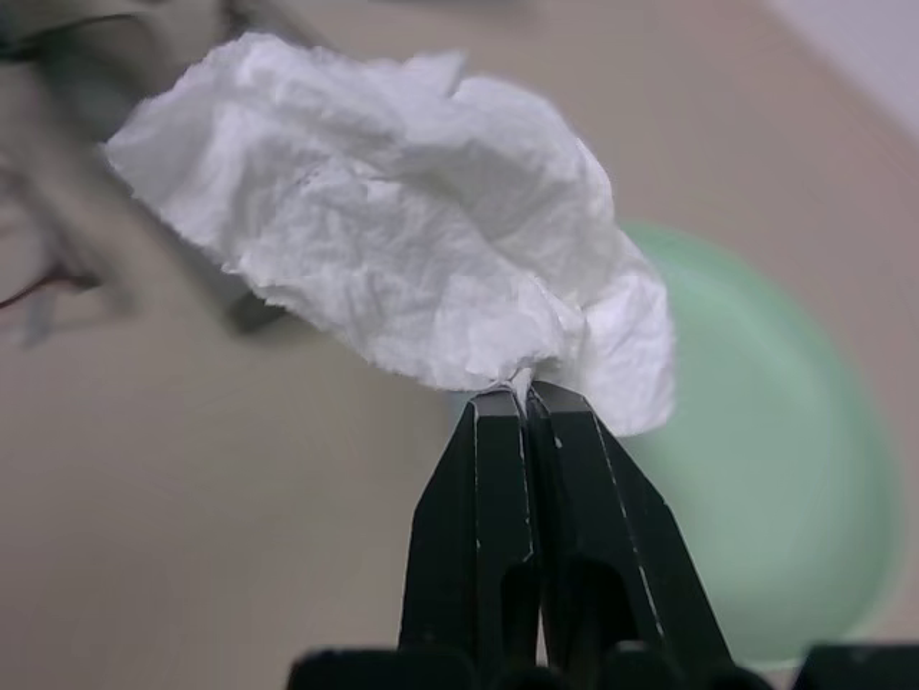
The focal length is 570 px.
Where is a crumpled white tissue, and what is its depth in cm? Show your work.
Pixel: (418, 216)
Endpoints: (349, 345), (502, 82)
Size in the image = sqrt((502 - 349)^2 + (345 - 82)^2) = 304 px
Real size: about 6.0 cm
Distance from the camera = focal length * real size / size in the image = 570 * 6.0 / 304 = 11.2 cm
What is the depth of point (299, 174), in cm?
9.4
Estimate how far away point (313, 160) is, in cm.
9.4
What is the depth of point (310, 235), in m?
0.10
